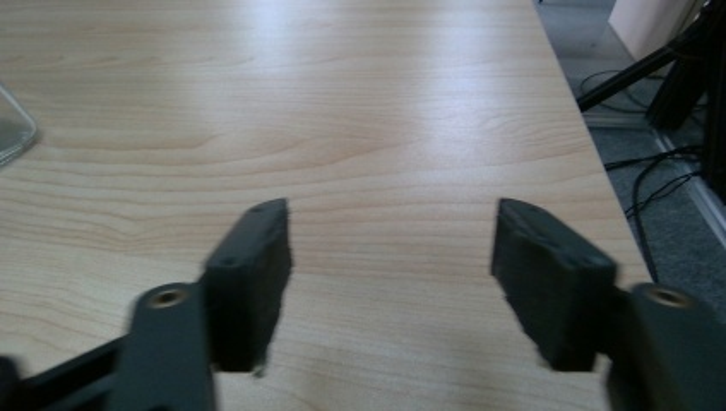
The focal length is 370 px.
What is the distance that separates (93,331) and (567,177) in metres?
0.20

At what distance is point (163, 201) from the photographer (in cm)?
17.6

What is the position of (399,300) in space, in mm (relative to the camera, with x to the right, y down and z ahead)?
(13, 34, 133)

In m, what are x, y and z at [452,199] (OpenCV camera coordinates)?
(0.040, -0.002, 0.165)

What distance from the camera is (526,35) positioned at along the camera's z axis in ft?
0.91

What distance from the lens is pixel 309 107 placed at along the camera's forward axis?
0.744ft

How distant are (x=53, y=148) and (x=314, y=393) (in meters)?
0.21

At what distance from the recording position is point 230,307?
0.07m

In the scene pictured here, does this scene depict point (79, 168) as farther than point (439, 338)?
Yes

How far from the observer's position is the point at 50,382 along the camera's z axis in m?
0.06

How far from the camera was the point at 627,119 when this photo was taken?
1224 millimetres

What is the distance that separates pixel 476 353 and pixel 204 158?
0.16 meters

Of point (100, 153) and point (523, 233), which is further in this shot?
point (100, 153)

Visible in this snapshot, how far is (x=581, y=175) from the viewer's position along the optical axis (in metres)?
0.17

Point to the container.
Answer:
(14, 129)

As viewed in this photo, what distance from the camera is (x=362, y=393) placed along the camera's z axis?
0.368ft

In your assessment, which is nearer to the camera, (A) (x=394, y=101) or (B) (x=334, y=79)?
(A) (x=394, y=101)

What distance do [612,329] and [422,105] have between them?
0.571ft
